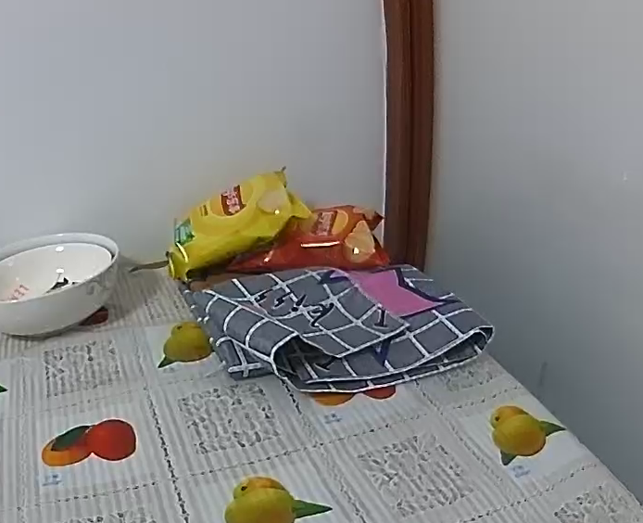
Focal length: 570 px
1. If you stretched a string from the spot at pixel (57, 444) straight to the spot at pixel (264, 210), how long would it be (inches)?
14.5in
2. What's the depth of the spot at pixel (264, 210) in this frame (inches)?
27.1in
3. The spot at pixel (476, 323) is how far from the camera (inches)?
21.9in
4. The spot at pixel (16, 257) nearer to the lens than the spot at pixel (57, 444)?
no
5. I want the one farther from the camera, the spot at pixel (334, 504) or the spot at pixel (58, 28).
the spot at pixel (58, 28)
